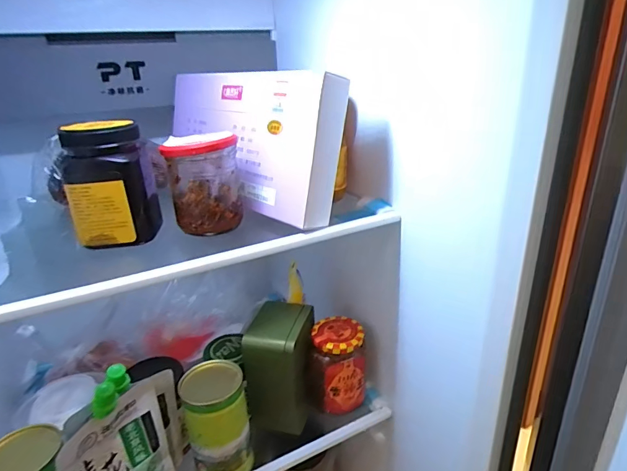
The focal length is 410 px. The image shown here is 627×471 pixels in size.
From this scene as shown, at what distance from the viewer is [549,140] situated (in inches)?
11.07

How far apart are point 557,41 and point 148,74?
0.471 metres

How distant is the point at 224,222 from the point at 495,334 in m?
0.264

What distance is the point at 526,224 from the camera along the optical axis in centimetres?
30.5

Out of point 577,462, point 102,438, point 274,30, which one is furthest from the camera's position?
point 274,30

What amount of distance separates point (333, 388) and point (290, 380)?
0.054 meters

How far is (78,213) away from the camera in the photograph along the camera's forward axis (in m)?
0.350

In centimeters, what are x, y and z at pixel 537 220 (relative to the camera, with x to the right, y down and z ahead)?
(16.7, -1.1, 30.6)

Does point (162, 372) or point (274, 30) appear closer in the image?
point (162, 372)

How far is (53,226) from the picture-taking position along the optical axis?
1.608ft

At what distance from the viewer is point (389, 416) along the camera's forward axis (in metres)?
0.530

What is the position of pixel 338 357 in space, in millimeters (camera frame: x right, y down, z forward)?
(30, 145, 489)

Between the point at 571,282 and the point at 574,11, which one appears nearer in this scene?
the point at 574,11

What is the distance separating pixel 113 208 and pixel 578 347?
38.4 centimetres

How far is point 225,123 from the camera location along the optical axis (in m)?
0.453

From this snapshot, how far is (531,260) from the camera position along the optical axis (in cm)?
31.9

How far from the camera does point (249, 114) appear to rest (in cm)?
42.2

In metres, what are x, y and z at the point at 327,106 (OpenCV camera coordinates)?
(0.012, -0.114, 0.361)

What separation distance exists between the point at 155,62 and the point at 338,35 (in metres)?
0.247

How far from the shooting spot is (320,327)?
0.516 metres

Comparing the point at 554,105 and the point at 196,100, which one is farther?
the point at 196,100

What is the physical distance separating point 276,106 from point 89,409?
314mm

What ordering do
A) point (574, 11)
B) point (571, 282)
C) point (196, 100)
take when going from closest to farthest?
point (574, 11)
point (571, 282)
point (196, 100)
